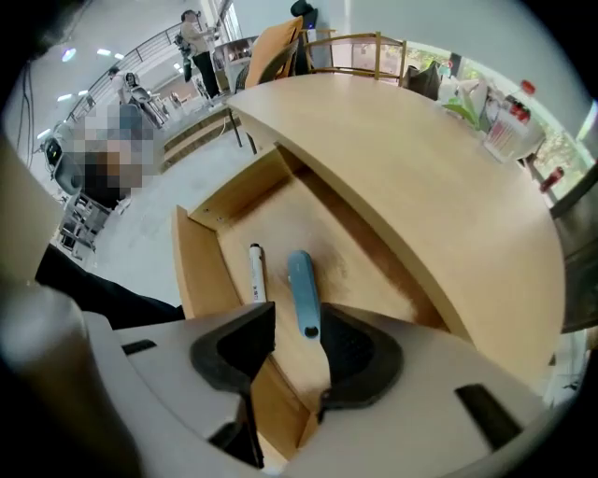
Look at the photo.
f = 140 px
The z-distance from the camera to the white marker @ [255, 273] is 19.1 cm.
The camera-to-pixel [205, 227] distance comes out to 22.5 cm.
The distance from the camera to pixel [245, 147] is 102.1 cm.
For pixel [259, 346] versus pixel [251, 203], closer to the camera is pixel [259, 346].
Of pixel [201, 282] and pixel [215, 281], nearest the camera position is pixel [201, 282].
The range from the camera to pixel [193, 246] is 17.3 cm.
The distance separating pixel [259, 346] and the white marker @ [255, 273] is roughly 12.5 cm.
